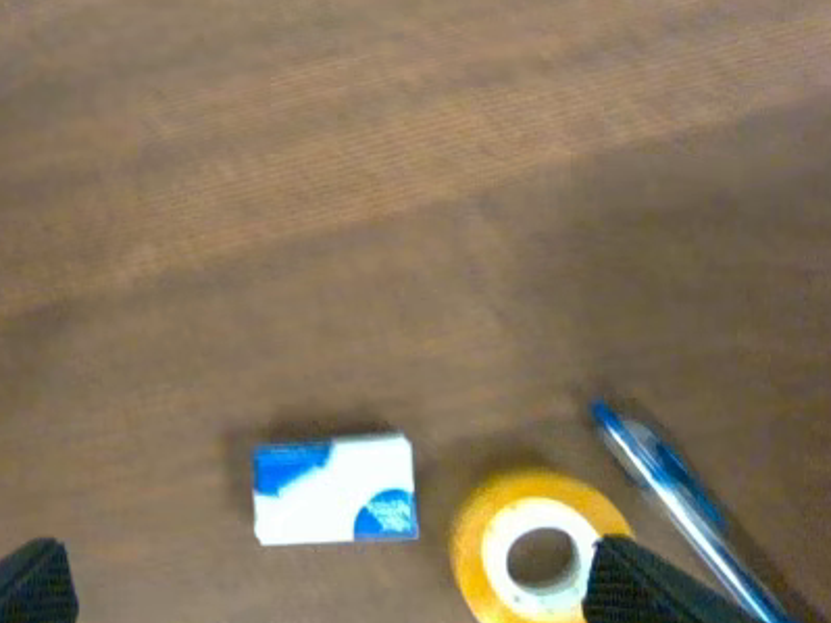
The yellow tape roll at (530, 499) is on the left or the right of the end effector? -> Right
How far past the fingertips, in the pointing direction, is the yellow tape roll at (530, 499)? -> About 3.8 inches
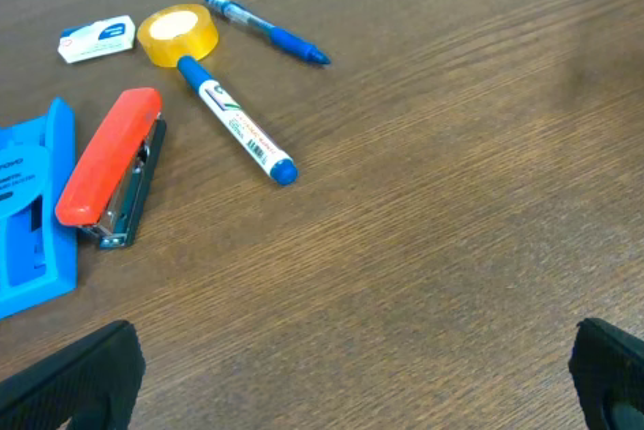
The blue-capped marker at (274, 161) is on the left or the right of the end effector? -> Left
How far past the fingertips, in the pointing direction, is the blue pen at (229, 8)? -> About 12.0 inches
